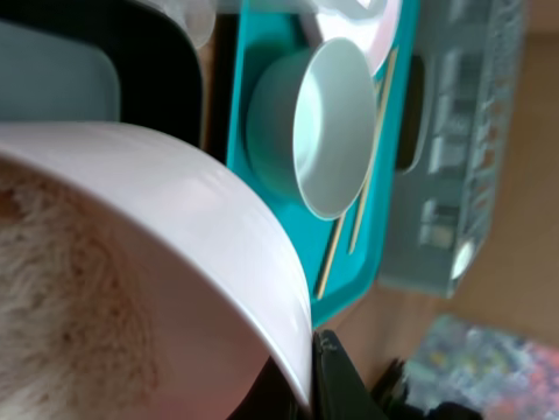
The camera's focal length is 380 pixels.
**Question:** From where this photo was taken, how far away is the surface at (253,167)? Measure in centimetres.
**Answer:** 25.1 cm

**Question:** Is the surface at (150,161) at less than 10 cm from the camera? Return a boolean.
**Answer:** true

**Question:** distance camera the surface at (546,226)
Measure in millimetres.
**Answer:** 928 mm

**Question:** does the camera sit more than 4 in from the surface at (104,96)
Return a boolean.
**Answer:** true

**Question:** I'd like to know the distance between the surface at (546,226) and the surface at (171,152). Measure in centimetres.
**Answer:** 111.0 cm

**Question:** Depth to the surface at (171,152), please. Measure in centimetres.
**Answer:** 8.9 cm

